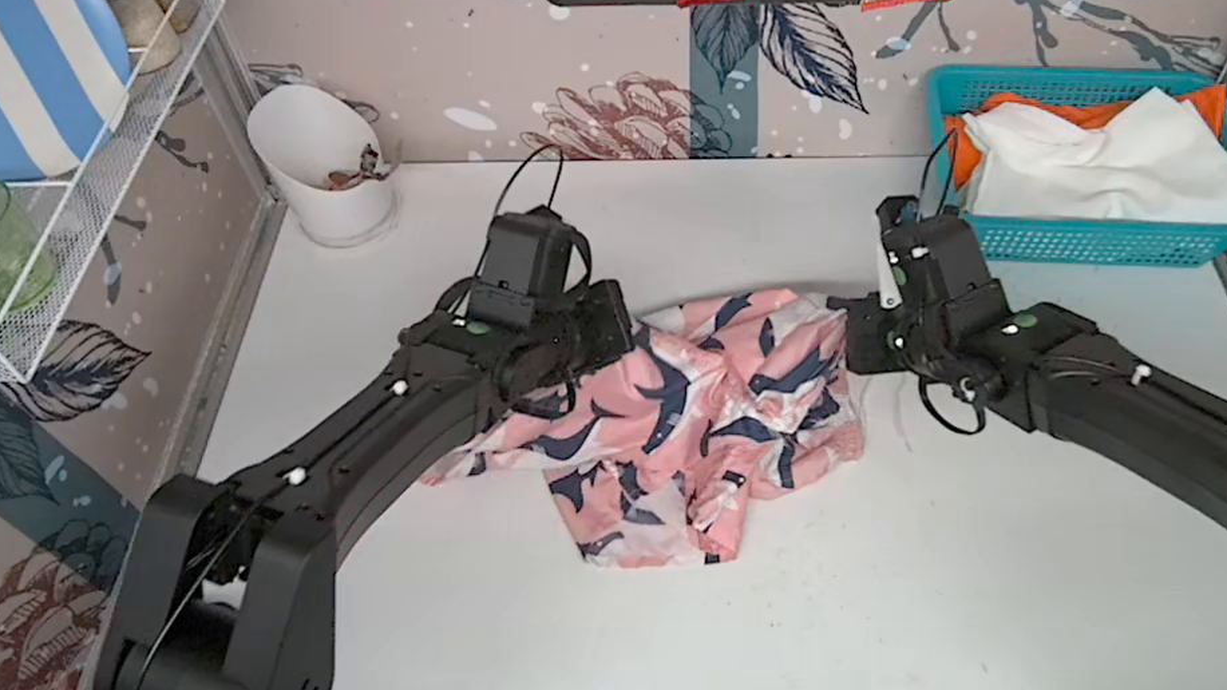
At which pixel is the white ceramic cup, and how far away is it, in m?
(324, 154), 1.098 m
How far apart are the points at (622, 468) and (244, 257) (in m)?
0.593
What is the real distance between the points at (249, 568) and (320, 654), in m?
0.058
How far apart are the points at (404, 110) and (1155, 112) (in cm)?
90.2
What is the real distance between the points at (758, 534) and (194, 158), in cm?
76.0
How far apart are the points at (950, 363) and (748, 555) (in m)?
0.336
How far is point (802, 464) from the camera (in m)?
0.947
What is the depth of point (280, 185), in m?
1.070
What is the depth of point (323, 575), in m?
0.462
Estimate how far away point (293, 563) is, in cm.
44.9
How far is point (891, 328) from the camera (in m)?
0.791
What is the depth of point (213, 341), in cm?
114.0
